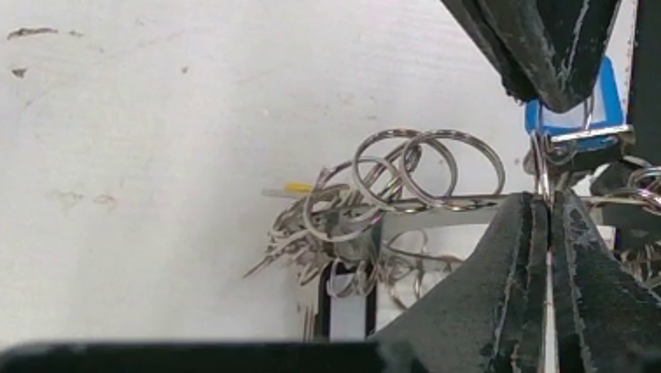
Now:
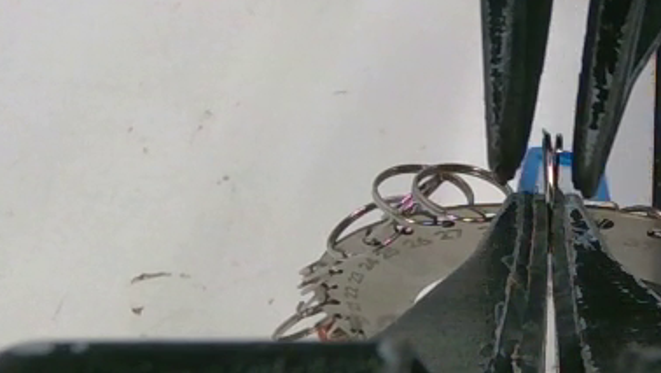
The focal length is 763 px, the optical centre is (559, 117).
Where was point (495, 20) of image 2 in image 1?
moved
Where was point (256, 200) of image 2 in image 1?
out of view
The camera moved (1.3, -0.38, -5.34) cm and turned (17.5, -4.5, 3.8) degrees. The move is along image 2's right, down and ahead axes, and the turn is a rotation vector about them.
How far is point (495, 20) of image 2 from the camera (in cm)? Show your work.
Same point in image 1: it moved, so can't triangulate
Depth by eye ≈ 14.2 cm
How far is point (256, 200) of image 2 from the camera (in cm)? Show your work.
Same point in image 1: out of view, so can't triangulate
Depth by eye ≈ 37.0 cm
